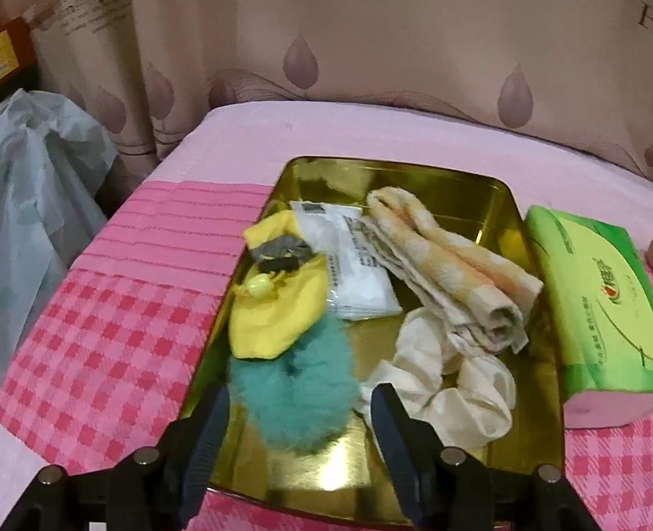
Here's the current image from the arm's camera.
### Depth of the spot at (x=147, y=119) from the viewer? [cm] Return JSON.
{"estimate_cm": 45.4}

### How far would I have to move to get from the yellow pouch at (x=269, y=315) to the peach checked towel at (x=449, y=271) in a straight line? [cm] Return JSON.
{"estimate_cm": 9.7}

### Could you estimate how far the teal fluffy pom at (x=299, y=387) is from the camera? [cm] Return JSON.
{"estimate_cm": 15.8}

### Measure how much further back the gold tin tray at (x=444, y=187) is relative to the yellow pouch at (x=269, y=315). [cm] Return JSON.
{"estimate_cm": 8.3}

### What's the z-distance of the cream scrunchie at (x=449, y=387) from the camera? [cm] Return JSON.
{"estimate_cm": 15.7}

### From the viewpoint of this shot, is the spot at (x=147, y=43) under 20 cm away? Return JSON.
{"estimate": false}

